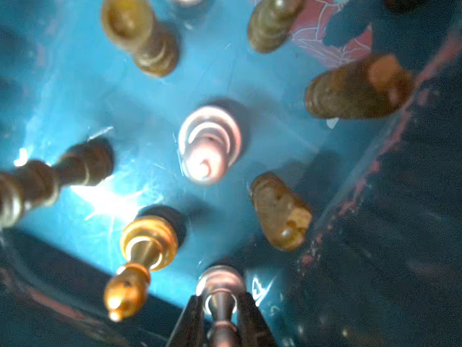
How far left/right must the TCP travel to sit in line with the gold pawn located at 132,28, in centimetres? Leave out the unit. Count right as positive.
-2.4
vertical offset, wrist-cam image, gripper line to the gold pawn located at 132,28
I need it in centimetres. Leave out the unit. Use signs: + is down.
-9.7
i need the depth for the gold pawn located at 132,28
I need it in centimetres. Leave out the unit.
5.6
